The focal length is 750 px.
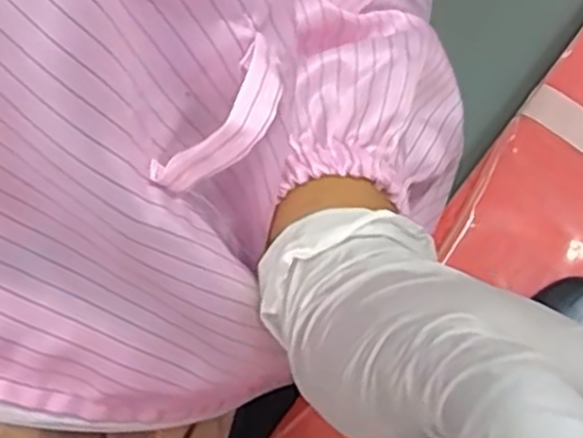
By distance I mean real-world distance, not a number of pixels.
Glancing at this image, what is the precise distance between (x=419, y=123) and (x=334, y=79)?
4.3 cm

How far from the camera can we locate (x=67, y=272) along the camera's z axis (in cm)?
18.3

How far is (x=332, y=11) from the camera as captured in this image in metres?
0.232

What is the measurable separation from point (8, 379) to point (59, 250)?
35mm

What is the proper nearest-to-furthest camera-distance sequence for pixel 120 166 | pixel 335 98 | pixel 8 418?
1. pixel 120 166
2. pixel 8 418
3. pixel 335 98

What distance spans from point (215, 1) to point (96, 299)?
7.6 centimetres

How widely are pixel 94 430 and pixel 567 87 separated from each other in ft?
0.846

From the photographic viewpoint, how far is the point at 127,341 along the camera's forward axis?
0.646ft

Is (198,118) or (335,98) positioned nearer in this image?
(198,118)

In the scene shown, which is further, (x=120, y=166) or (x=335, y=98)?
(x=335, y=98)

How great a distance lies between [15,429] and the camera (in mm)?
192

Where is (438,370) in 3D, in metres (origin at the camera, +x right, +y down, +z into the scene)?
(0.026, 0.027, 0.131)

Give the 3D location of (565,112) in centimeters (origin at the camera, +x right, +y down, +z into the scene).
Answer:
(12.9, -5.0, 34.2)

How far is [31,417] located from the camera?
0.635ft

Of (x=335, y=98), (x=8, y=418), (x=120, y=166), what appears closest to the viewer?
(x=120, y=166)

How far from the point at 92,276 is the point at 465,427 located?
10.1 cm

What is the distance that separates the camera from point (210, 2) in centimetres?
16.6

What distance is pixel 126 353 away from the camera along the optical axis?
0.199 meters

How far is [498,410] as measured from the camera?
0.118 metres

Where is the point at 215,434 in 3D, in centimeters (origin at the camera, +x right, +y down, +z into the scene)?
(-2.7, 8.0, 28.4)

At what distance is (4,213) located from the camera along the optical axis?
6.74 inches

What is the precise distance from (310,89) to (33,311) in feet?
0.322
